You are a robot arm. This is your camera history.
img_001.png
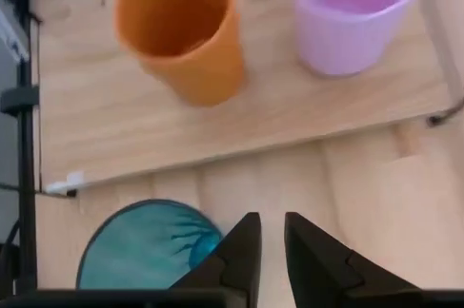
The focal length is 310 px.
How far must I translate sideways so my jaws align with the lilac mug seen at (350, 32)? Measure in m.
right 0.062
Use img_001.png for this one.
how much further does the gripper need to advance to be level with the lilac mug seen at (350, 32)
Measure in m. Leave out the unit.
0.141
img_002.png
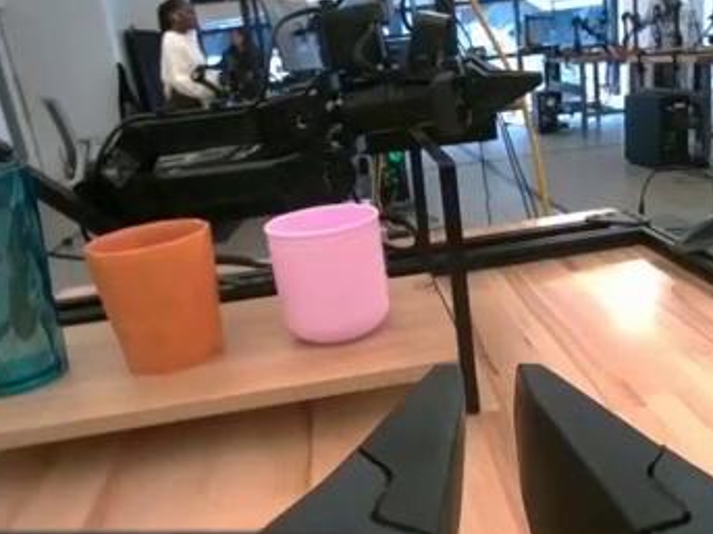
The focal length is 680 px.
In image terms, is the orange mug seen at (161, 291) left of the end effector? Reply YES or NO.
YES
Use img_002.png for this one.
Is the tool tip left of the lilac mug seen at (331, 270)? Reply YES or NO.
NO
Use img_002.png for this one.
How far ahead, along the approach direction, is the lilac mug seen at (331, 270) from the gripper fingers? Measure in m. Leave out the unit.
0.355
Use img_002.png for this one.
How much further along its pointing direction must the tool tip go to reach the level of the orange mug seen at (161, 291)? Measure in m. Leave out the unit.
0.335
